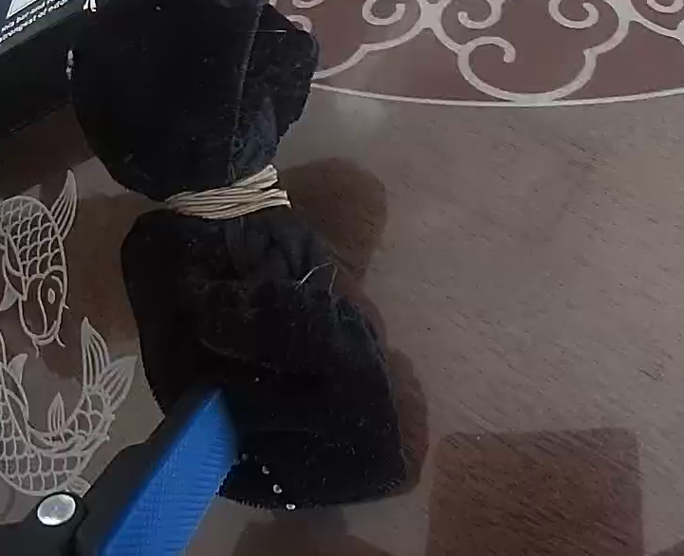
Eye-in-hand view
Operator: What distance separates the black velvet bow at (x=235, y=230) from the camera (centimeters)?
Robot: 11.4
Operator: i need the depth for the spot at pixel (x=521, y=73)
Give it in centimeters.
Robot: 14.3
